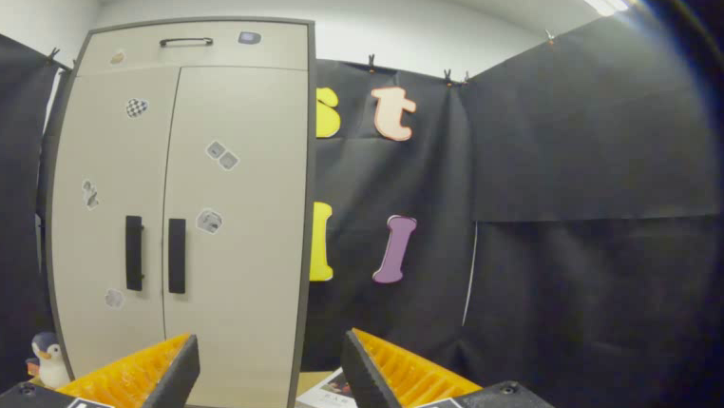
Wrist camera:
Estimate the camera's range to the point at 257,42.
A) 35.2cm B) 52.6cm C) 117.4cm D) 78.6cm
B
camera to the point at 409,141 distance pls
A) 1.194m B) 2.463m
A
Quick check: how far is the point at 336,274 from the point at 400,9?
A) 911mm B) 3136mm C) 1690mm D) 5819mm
C
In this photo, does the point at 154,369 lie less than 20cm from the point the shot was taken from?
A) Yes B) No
A
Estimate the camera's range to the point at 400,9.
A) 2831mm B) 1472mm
B
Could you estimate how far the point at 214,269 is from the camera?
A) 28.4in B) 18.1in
B
